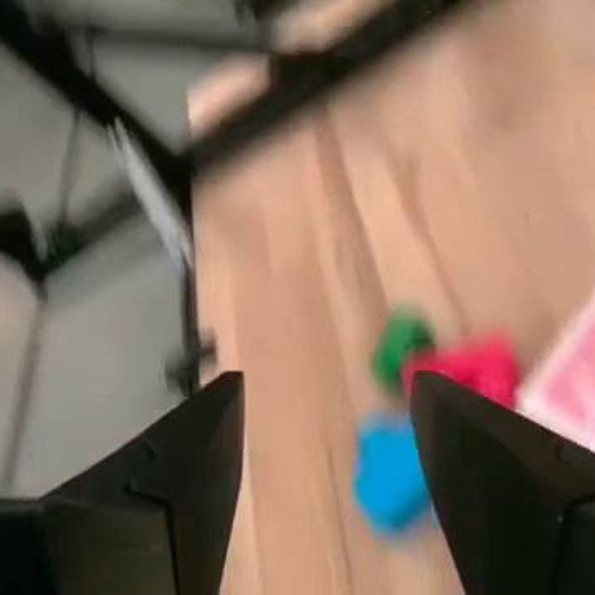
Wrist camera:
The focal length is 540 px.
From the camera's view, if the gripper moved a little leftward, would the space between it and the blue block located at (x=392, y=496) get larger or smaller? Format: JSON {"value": "larger"}
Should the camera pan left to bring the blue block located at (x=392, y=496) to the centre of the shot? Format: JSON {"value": "no"}
